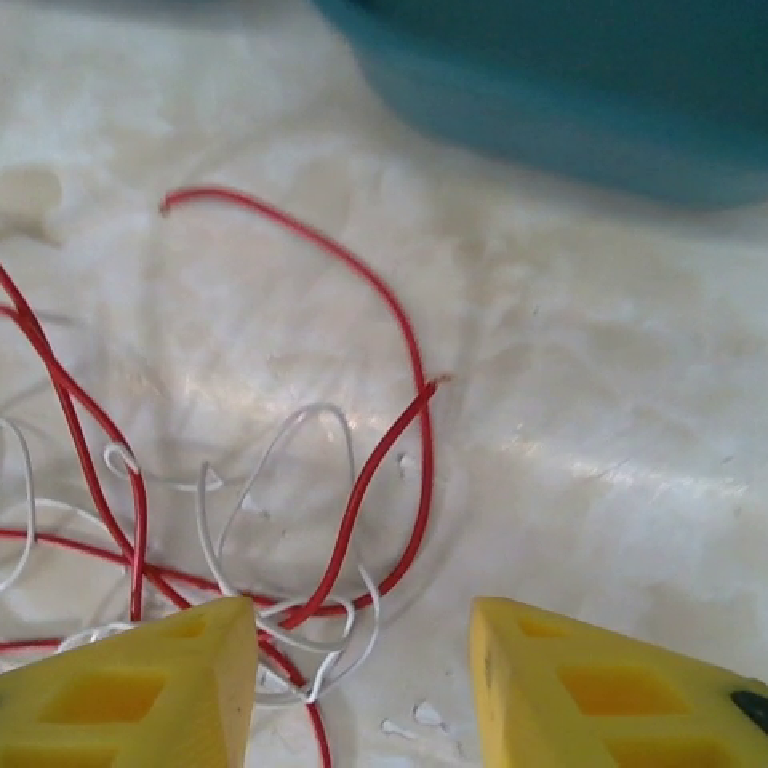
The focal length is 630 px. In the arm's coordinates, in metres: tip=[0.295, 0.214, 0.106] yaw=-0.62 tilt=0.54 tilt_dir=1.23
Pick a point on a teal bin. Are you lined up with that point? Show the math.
Teal bin: pixel (708, 103)
Going straight down, the gripper lands at: (412, 529)
Error right in the image ~ 0.086 m
Error up in the image ~ 0.120 m
Image right, in the arm's axes = (cos(yaw), sin(yaw)) = (cos(-0.62), sin(-0.62)) = (0.814, -0.581)
Image up, in the arm's axes = (-sin(yaw), cos(yaw)) = (0.581, 0.814)
Move = error right * image right + error up * image up = 0.086 * (0.814, -0.581) + 0.120 * (0.581, 0.814) = (0.140, 0.048) m
Target = tip + move = (0.295, 0.214) + (0.140, 0.048) = (0.435, 0.262) m
Length of the move = sqrt(0.140**2 + 0.048**2) = 0.148 m
Lined up (within 0.02 m)? 0.148 >= 0.02, so no
